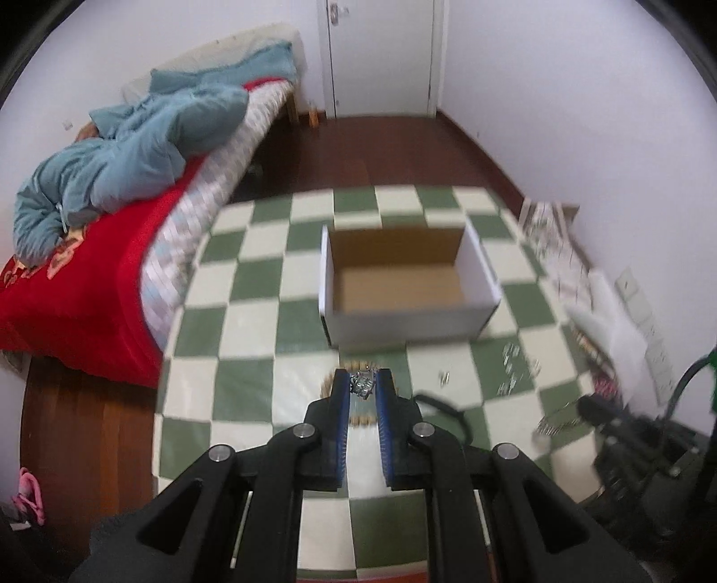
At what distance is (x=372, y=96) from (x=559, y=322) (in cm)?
228.3

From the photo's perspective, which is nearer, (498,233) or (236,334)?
(236,334)

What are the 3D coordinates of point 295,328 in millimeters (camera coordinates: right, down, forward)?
(-80, 29, 327)

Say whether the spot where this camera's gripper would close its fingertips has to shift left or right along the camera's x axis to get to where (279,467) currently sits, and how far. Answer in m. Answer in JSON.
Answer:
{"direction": "left", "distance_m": 0.020}

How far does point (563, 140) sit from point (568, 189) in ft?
0.691

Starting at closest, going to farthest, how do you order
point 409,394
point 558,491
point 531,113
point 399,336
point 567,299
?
point 558,491, point 409,394, point 399,336, point 567,299, point 531,113

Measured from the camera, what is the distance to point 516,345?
0.305 m

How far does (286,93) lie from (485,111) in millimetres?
1186

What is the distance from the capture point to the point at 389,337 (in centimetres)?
30.0

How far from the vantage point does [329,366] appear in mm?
299

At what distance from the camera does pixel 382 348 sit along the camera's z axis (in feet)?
1.017

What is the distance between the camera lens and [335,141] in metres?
1.622

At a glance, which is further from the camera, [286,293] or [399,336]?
[286,293]

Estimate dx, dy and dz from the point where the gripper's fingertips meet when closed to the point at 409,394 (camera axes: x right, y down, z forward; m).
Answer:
(0.052, 0.061, 0.148)

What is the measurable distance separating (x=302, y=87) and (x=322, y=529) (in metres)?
2.457

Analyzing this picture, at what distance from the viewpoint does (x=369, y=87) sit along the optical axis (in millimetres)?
1715

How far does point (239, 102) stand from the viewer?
0.526 m

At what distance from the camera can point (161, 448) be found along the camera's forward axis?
0.763 feet

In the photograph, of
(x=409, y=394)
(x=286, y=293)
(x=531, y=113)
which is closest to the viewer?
(x=409, y=394)

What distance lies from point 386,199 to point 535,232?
0.534 metres

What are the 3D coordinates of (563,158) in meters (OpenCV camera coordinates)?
(0.813, -0.590, 0.765)

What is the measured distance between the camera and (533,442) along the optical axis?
236 millimetres

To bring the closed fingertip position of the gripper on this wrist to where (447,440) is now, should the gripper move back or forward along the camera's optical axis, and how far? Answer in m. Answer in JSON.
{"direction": "back", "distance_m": 0.062}

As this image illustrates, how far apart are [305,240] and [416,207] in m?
0.199

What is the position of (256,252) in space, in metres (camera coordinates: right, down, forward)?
(-0.162, -0.081, 0.401)

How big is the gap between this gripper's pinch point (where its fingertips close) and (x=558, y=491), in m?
0.101

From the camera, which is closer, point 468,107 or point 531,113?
point 531,113
